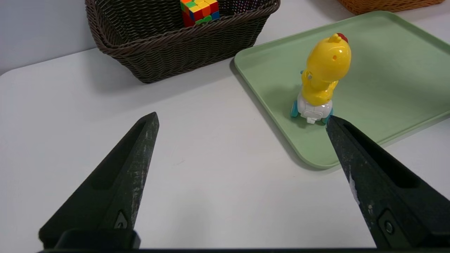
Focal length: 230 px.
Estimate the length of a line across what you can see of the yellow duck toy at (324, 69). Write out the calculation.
True size ≈ 11.6 cm
Edges: (306, 120), (338, 33)
Size in pixels = √((338 - 306)² + (120 - 33)²) = 93 px
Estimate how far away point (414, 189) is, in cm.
7.3
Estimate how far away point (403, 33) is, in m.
0.46
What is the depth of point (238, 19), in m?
0.34
